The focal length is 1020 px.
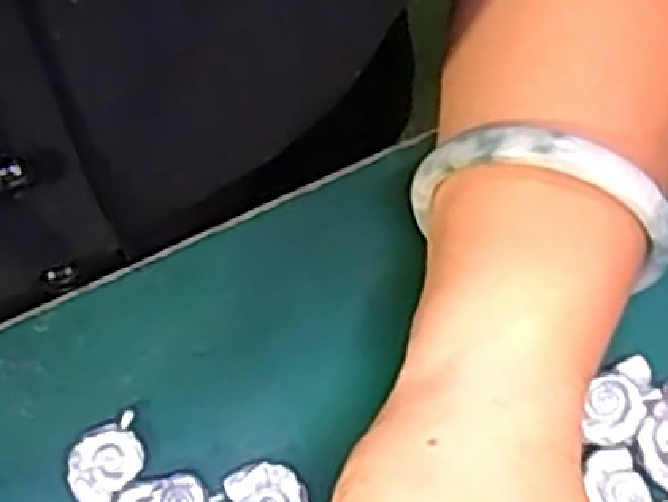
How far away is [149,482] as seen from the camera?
283mm

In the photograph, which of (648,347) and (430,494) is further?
(648,347)

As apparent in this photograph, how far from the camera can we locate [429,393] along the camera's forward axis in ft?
0.786

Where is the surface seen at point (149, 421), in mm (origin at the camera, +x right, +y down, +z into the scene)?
(-53, 49, 293)

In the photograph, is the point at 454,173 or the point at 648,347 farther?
the point at 648,347

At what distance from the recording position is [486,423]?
234 millimetres

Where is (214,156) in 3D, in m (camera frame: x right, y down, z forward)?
(-0.028, -0.022, 0.240)

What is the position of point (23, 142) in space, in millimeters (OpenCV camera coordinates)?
(-62, -22, 200)

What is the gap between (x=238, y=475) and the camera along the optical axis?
29.0 cm

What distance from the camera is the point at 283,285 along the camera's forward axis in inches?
12.24

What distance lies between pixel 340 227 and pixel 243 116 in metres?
0.087

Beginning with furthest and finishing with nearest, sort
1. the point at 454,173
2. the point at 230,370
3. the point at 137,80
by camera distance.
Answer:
1. the point at 230,370
2. the point at 454,173
3. the point at 137,80

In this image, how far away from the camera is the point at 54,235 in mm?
225

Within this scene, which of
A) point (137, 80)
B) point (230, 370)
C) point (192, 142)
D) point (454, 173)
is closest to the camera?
point (137, 80)

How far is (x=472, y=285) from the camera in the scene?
0.827 ft

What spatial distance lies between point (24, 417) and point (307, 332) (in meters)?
0.085

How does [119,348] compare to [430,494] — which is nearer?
[430,494]

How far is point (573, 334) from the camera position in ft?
0.823

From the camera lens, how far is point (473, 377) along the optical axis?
23.8 centimetres

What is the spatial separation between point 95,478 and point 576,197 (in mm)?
149

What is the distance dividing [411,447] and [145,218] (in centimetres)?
7.9

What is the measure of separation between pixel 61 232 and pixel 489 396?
102mm

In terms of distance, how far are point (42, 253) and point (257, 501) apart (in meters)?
0.103
